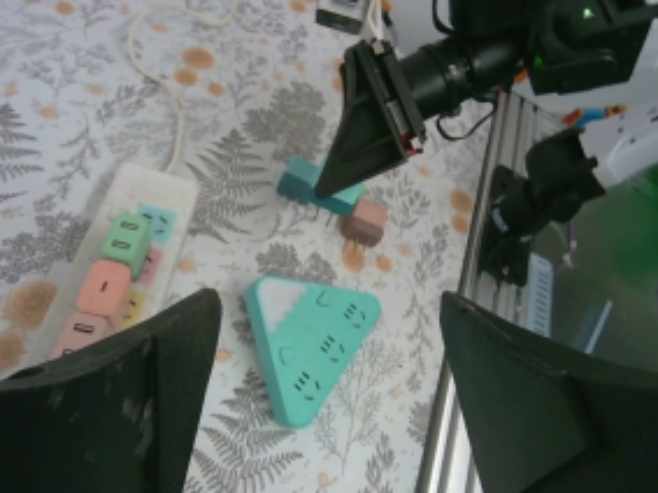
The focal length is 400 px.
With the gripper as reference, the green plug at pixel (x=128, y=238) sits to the left.
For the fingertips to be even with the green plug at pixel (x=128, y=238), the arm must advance 12.4 cm.
